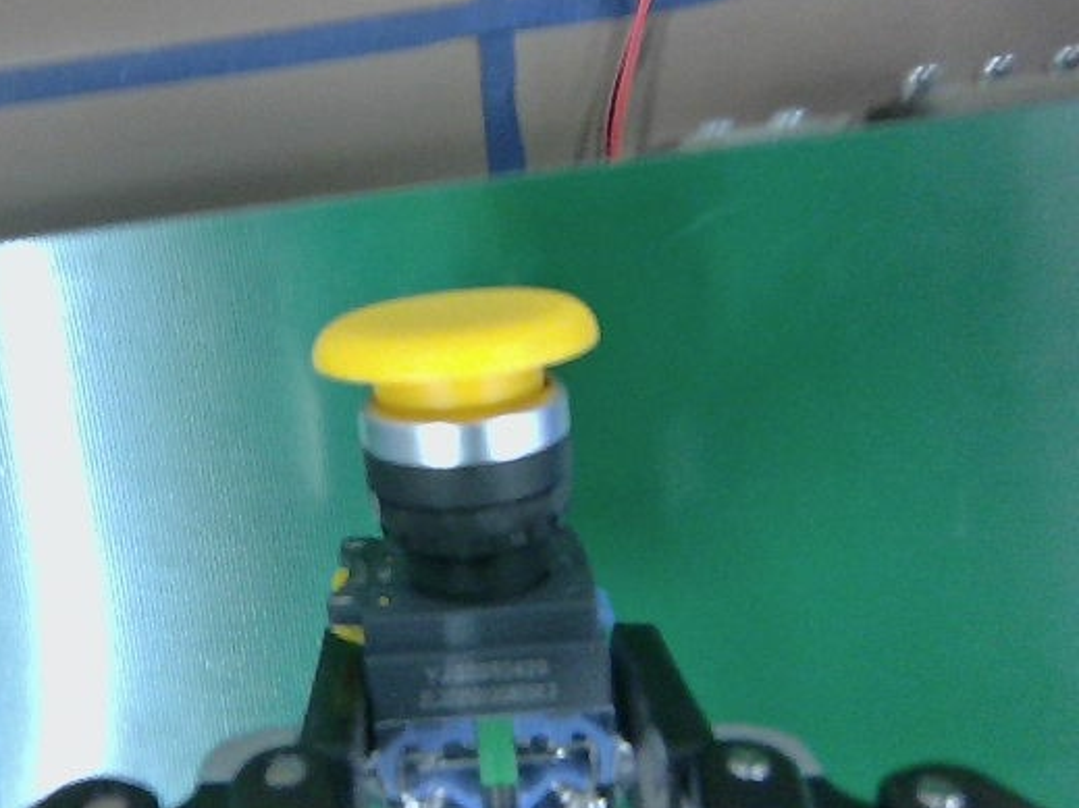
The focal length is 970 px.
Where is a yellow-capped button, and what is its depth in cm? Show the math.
Position in the image: (448, 354)
Opposite edges: (320, 373), (598, 334)
Size in the image = sqrt((598 - 320)^2 + (373 - 334)^2) = 281 px
Physical size: about 4.1 cm
Distance = focal length * physical size / size in the image = 970 * 4.1 / 281 = 14.2 cm
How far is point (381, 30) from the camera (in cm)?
25.7
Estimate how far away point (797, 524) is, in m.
0.20
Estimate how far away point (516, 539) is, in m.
0.14
